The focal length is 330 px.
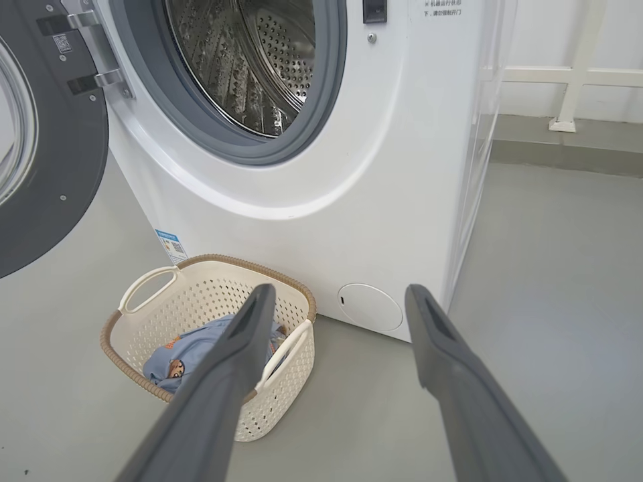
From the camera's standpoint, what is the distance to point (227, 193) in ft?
1.708

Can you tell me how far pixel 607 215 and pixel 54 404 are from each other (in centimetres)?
114.4

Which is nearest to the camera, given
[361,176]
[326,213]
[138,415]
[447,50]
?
[447,50]

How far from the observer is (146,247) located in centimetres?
86.5

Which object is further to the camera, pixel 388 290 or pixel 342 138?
pixel 388 290

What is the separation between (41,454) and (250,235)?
0.441m

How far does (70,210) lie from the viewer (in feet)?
1.545

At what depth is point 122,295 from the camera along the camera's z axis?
28.54 inches

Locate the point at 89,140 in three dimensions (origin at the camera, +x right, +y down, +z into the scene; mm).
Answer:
(-322, -140, 457)

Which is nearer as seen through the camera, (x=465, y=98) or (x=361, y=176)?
(x=465, y=98)

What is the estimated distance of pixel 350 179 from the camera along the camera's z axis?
386 millimetres

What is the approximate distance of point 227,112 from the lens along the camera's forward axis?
53.9 cm

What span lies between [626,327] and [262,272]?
58.4 centimetres

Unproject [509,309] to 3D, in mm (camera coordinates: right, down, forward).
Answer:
(320, 117, 557)

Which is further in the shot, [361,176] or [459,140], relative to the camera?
[361,176]

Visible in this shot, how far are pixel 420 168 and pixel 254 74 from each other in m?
0.476

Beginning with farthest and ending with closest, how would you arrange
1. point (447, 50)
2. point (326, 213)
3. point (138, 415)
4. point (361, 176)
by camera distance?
point (138, 415) → point (326, 213) → point (361, 176) → point (447, 50)

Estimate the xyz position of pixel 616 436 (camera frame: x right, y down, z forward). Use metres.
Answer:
(0.363, 0.241, 0.383)

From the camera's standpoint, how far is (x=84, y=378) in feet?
1.849

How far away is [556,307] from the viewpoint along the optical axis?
54.7 centimetres

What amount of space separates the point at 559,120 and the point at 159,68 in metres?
1.027

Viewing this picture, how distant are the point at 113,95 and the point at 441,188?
0.479m

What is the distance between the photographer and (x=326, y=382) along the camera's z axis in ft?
1.633
